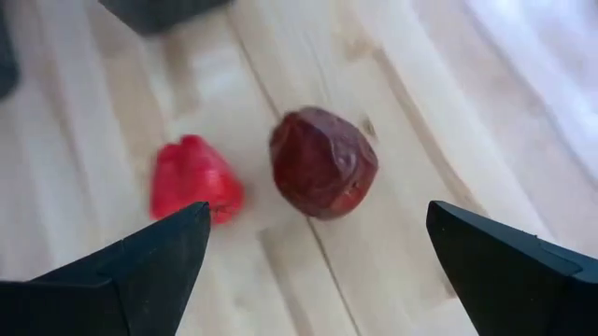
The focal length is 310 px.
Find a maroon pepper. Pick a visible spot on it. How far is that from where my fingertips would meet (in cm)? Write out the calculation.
Where the fingertips would meet: pixel (328, 220), depth ≈ 10.9 cm
Maroon pepper: pixel (324, 161), depth ≈ 19.7 cm
Forward = object depth - fingertip depth = 19.7 - 10.9 = 8.8 cm
Right of the fingertips ≈ 0.6 cm
Down from the fingertips ≈ -2.3 cm
Straight-line distance = √(forward² + right² + down²) = √(8.8² + 0.6² + (-2.3)²) = 9.1 cm
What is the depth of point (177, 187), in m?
0.214
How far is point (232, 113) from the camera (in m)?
0.286
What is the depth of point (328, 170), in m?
0.196
